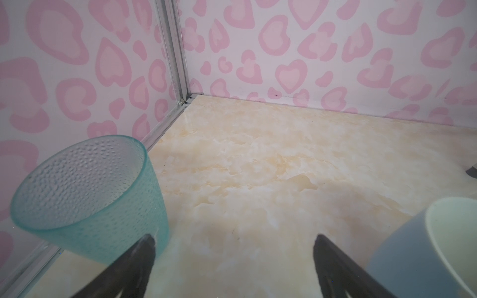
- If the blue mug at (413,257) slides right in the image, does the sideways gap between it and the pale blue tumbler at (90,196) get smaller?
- no
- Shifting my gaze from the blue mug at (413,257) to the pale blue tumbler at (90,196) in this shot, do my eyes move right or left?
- left
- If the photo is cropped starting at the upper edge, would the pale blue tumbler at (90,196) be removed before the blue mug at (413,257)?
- yes
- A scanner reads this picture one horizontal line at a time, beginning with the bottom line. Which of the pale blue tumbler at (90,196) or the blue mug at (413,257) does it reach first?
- the blue mug
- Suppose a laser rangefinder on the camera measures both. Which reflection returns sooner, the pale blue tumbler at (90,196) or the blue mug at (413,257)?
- the blue mug
